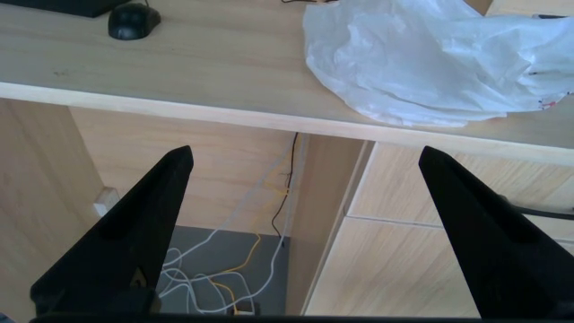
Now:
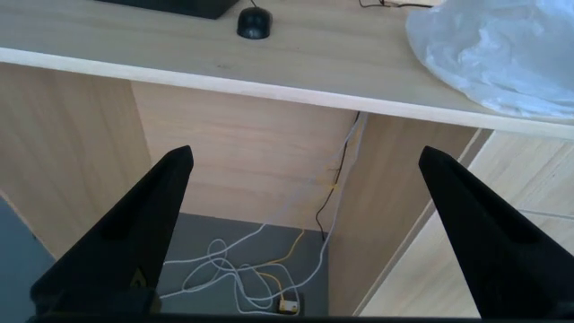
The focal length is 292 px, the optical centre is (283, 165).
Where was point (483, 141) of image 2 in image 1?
[368, 154]
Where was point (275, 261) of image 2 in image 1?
[232, 269]
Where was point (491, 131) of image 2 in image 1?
[374, 143]
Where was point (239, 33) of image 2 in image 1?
[109, 33]
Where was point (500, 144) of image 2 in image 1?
[387, 157]
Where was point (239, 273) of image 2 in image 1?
[193, 283]
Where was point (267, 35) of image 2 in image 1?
[145, 35]
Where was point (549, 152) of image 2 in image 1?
hidden
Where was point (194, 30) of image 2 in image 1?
[57, 31]
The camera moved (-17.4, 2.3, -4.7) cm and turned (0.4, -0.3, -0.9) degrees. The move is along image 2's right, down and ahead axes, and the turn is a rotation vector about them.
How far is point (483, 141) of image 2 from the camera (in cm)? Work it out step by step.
In image 1: (368, 154)
Lens distortion: small
Corrected for the turn = (368, 154) rotated by (-0.4, 0.3, 0.9) degrees = (370, 157)
Shift in x = 370 - 483 = -113 px
Pixels from centre = 370 - 283 = 87 px
Depth = (focal length × move right - pixels from centre × move ahead) / shift = (292 × (-17.4) - 87 × (-4.7)) / (-113) = (-5080.8 - (-408.9)) / (-113) = -4671.9 / (-113) = 41.3 cm
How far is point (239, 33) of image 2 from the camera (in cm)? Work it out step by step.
In image 1: (109, 33)
Lens distortion: small
Corrected for the turn = (109, 33) rotated by (-0.4, 0.3, 0.9) degrees = (114, 33)
Shift in x = 114 - 239 = -125 px
Pixels from centre = 114 - 283 = -169 px
Depth = (focal length × move right - pixels from centre × move ahead) / shift = (292 × (-17.4) - (-169) × (-4.7)) / (-125) = (-5080.8 - 794.3) / (-125) = -5875.1 / (-125) = 47.0 cm
